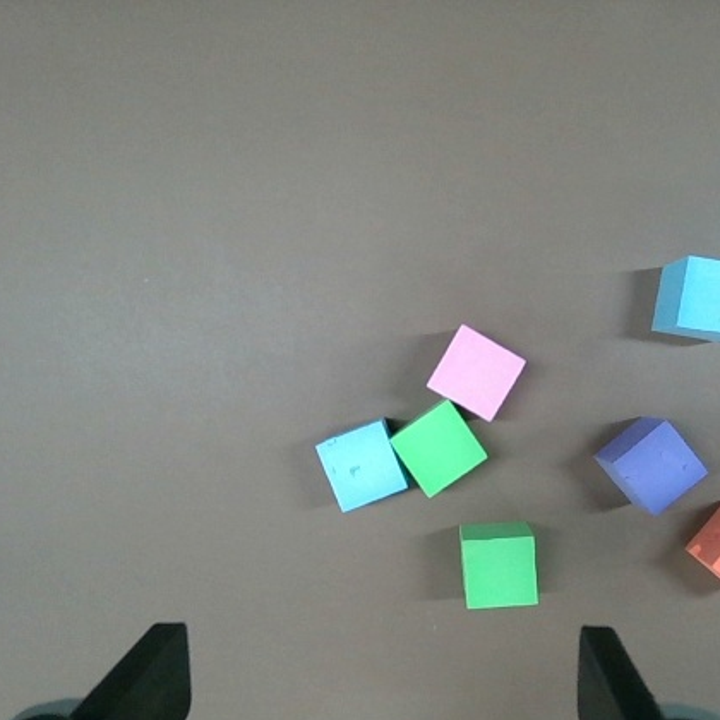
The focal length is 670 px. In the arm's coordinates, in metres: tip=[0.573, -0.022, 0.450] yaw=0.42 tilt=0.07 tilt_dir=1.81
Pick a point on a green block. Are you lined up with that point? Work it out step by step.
Green block: pixel (438, 446)
Spot straight below the gripper: (409, 481)
Gap right in the picture ≈ 0.025 m
Gap up in the picture ≈ 0.031 m
Picture right, in the arm's axes = (cos(yaw), sin(yaw)) = (cos(0.42), sin(0.42)) = (0.913, 0.408)
Picture up, in the arm's axes = (-sin(yaw), cos(yaw)) = (-0.408, 0.913)
Move = gap right * picture right + gap up * picture up = 0.025 * (0.913, 0.408) + 0.031 * (-0.408, 0.913) = (0.010, 0.039) m
Goal = tip + move = (0.573, -0.022) + (0.010, 0.039) = (0.583, 0.017) m
Length of the move = sqrt(0.010^2 + 0.039^2) = 0.040 m
Lined up (within 0.02 m)? 0.040 >= 0.02, so no
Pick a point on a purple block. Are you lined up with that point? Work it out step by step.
Purple block: pixel (650, 462)
Spot straight below the gripper: (409, 481)
Gap right in the picture ≈ 0.204 m
Gap up in the picture ≈ 0.014 m
Picture right, in the arm's axes = (cos(yaw), sin(yaw)) = (cos(0.42), sin(0.42)) = (0.913, 0.408)
Picture up, in the arm's axes = (-sin(yaw), cos(yaw)) = (-0.408, 0.913)
Move = gap right * picture right + gap up * picture up = 0.204 * (0.913, 0.408) + 0.014 * (-0.408, 0.913) = (0.181, 0.096) m
Goal = tip + move = (0.573, -0.022) + (0.181, 0.096) = (0.754, 0.074) m
Length of the move = sqrt(0.181^2 + 0.096^2) = 0.205 m
Lined up (within 0.02 m)? 0.205 >= 0.02, so no
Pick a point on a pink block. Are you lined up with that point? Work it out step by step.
Pink block: pixel (475, 376)
Spot straight below the gripper: (409, 481)
Gap right in the picture ≈ 0.057 m
Gap up in the picture ≈ 0.088 m
Picture right, in the arm's axes = (cos(yaw), sin(yaw)) = (cos(0.42), sin(0.42)) = (0.913, 0.408)
Picture up, in the arm's axes = (-sin(yaw), cos(yaw)) = (-0.408, 0.913)
Move = gap right * picture right + gap up * picture up = 0.057 * (0.913, 0.408) + 0.088 * (-0.408, 0.913) = (0.016, 0.104) m
Goal = tip + move = (0.573, -0.022) + (0.016, 0.104) = (0.589, 0.082) m
Length of the move = sqrt(0.016^2 + 0.104^2) = 0.105 m
Lined up (within 0.02 m)? 0.105 >= 0.02, so no
